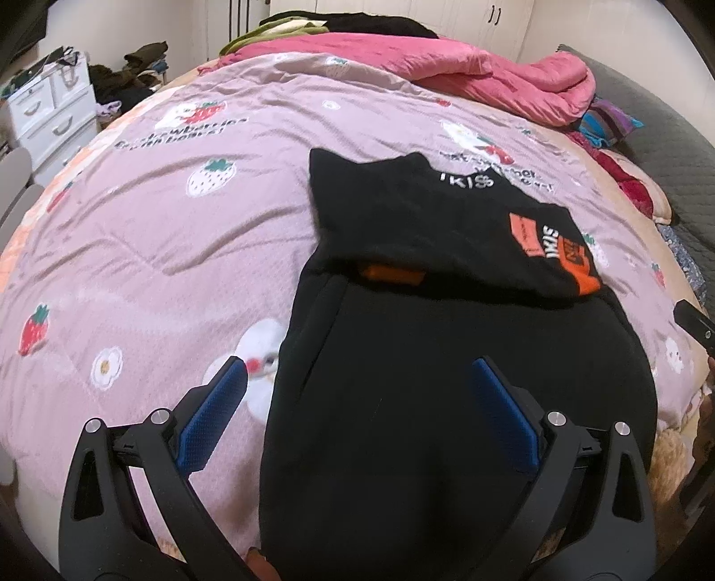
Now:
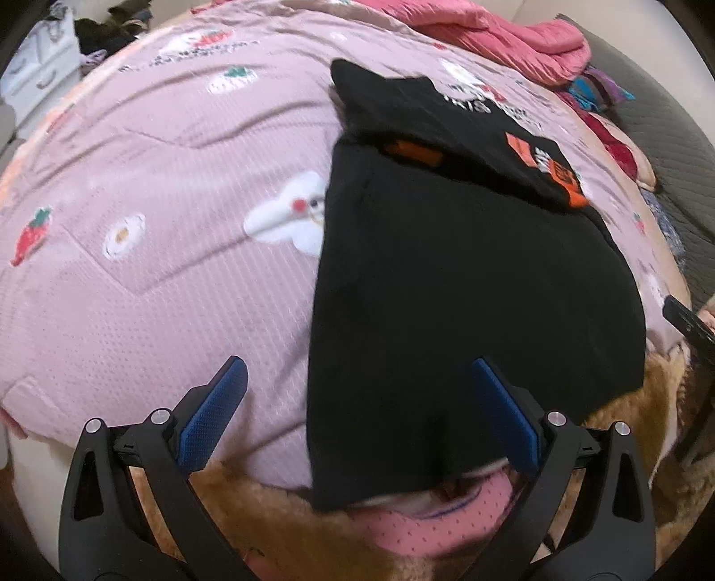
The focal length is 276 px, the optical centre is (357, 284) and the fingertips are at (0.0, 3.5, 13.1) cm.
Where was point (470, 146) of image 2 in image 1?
[459, 254]
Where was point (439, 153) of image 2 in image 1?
[421, 272]
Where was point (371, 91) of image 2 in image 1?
[347, 196]
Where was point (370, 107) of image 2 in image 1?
[343, 222]
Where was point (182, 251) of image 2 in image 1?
[152, 398]
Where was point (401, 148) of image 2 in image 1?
[374, 274]
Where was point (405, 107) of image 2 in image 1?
[387, 210]
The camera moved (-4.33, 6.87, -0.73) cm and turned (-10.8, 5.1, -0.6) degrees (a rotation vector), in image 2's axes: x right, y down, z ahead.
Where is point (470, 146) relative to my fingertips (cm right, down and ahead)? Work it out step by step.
In image 1: (459, 254)
Lens distortion: too large to triangulate
Depth by eye ~ 23.5 cm
Right of the camera ~ 11.4 cm
Down from the camera ~ -13.8 cm
From the fingertips = (right, down, depth) - fingertips = (11.4, -13.8, 23.5) - (0.0, 3.5, 13.1) = (11.4, -17.3, 10.4) cm
Between the fingers? no
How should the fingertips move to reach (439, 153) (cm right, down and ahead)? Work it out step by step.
In image 1: (421, 272)
Lens distortion: too large to triangulate
Depth by eye ~ 22.2 cm
Right of the camera ~ 7.5 cm
Down from the camera ~ -11.8 cm
From the fingertips = (right, down, depth) - fingertips = (7.5, -11.8, 22.2) - (0.0, 3.5, 13.1) = (7.5, -15.3, 9.1) cm
Between the fingers? no
